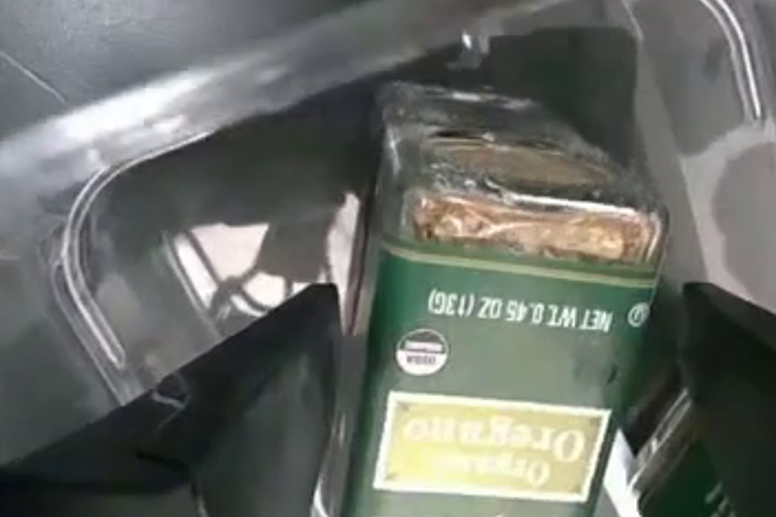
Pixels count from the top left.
(1) Estimate the distance from the fingertips to the green tin at pixel 509,336.
Solution: 22 mm, roughly.
